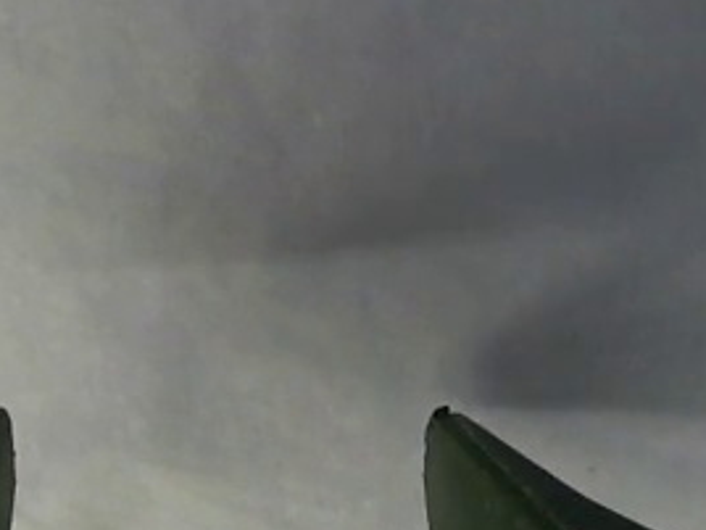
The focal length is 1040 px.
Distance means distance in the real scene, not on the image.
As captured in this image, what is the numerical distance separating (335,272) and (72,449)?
0.08 metres

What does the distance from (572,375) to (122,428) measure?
0.277 feet

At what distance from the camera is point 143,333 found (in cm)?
17.3

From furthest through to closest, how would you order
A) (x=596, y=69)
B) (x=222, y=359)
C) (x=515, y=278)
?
(x=222, y=359), (x=515, y=278), (x=596, y=69)

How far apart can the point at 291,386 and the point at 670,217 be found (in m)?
0.07

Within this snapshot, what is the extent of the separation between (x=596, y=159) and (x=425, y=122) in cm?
2.2

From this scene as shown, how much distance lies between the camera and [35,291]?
0.575 feet

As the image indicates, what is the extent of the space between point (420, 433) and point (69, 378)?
6.5 cm

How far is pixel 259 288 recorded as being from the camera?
0.16 metres

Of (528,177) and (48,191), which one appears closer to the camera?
(528,177)

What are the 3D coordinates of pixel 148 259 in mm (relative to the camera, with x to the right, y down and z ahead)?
(-33, -1, 163)

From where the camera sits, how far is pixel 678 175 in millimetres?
131

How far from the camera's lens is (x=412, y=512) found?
18.1 centimetres

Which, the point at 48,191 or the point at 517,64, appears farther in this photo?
the point at 48,191

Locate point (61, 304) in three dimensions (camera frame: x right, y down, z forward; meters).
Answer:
(-0.050, 0.007, 0.175)

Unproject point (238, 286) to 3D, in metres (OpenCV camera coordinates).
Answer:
(-0.018, 0.003, 0.161)

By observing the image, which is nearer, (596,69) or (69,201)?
(596,69)

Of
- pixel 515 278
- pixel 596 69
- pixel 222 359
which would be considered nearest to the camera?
pixel 596 69

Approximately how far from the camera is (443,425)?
0.454 ft

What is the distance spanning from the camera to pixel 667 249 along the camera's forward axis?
137 millimetres

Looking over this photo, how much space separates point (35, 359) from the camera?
0.19m

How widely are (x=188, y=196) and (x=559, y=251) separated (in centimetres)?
5.4

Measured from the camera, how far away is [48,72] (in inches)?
5.78
